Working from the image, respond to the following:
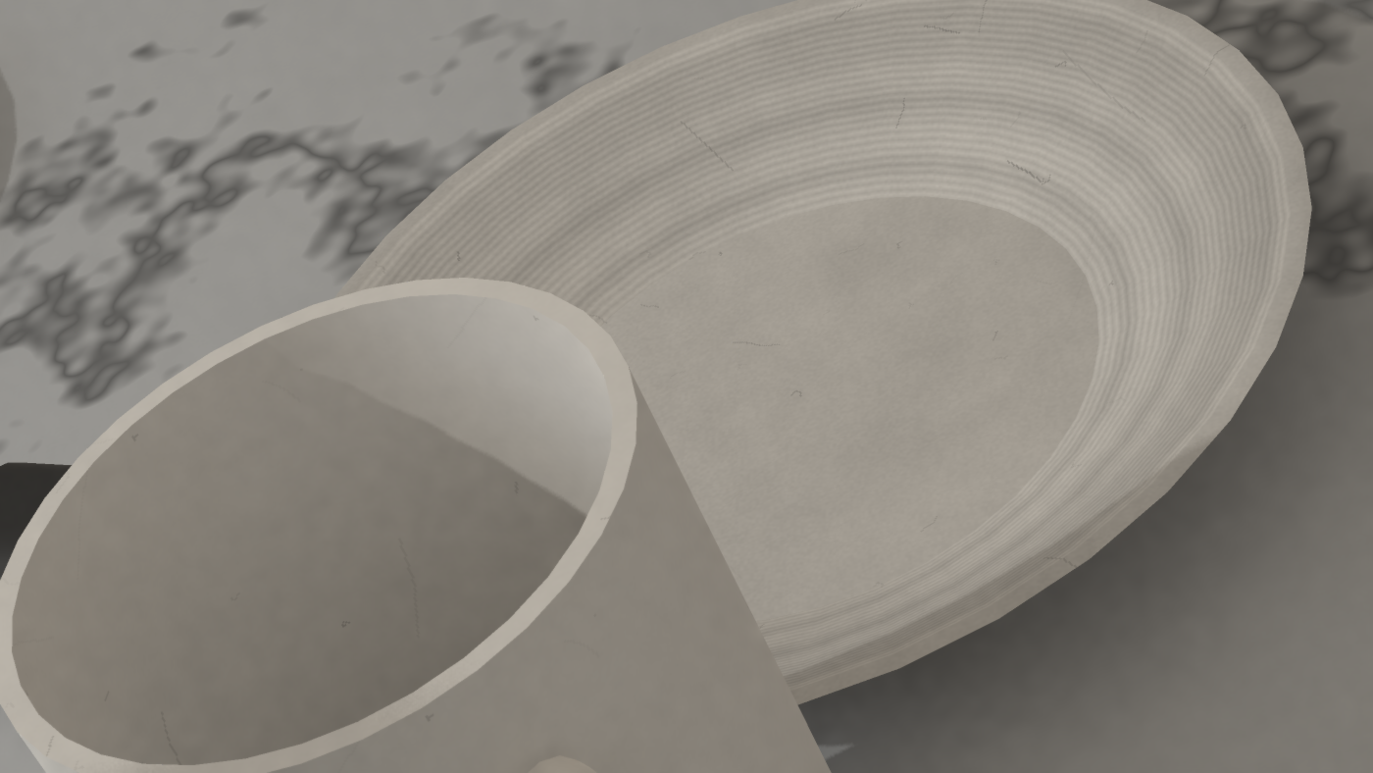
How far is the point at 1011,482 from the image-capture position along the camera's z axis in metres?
0.515

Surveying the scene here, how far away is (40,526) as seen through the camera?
16.21 inches

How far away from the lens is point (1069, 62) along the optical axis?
1.864ft

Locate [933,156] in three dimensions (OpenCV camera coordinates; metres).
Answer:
(0.041, -0.039, 0.578)

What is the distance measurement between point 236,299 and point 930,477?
0.168 metres

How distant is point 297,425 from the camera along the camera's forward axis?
432mm

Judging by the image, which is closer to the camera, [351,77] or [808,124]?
[808,124]

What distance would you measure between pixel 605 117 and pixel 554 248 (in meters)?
0.027

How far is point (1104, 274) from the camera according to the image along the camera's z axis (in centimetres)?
54.1

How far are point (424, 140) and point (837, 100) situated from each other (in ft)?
0.323

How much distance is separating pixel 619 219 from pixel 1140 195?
0.316 feet

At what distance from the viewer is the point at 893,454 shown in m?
0.529

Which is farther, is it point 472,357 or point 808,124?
point 808,124

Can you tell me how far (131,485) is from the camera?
0.423 metres

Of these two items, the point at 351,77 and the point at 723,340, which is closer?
the point at 723,340

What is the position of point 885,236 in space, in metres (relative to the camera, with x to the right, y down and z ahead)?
(0.033, -0.025, 0.571)

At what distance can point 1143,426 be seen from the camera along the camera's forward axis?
0.500 metres
